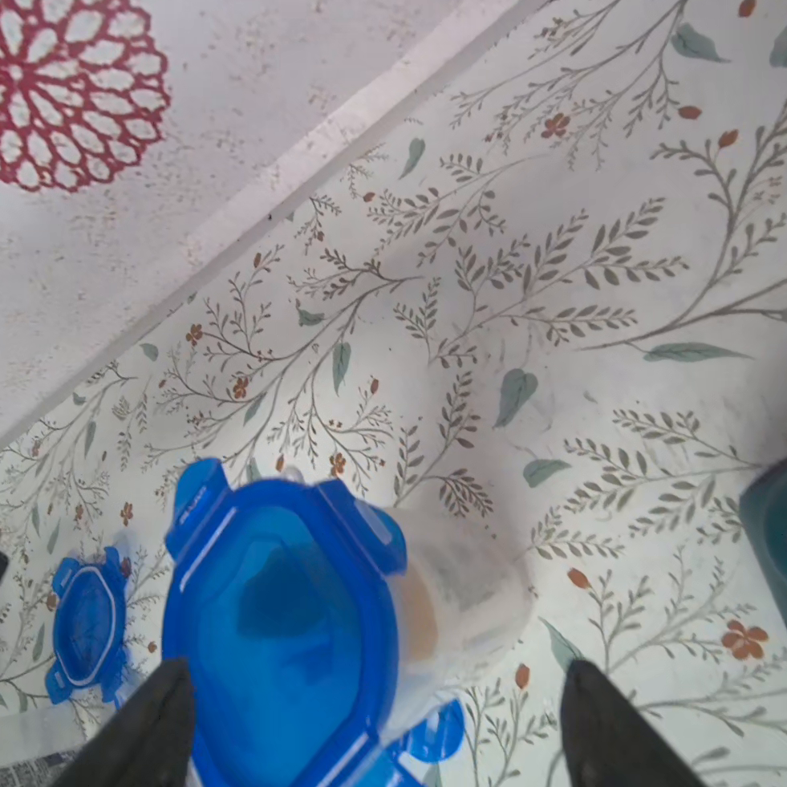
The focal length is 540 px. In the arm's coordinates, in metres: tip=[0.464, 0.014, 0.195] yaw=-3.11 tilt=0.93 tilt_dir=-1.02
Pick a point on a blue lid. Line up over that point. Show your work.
Blue lid: pixel (279, 609)
Where the gripper would land: (603, 621)
Offset right in the image: about -0.059 m
Offset up in the image: about 0.009 m
Image right, in the arm's axes = (cos(yaw), sin(yaw)) = (cos(-3.11), sin(-3.11)) = (-1.000, -0.032)
Image up, in the arm's axes = (-sin(yaw), cos(yaw)) = (0.032, -1.000)
Move = offset right * image right + offset up * image up = -0.059 * (-1.000, -0.032) + 0.009 * (0.032, -1.000) = (0.059, -0.007) m
New position = tip + move = (0.464, 0.014) + (0.059, -0.007) = (0.523, 0.007) m
Length of the move = sqrt(0.059^2 + (-0.007)^2) = 0.059 m
Lined up to begin with (within 0.02 m)? 0.059 >= 0.02, so no
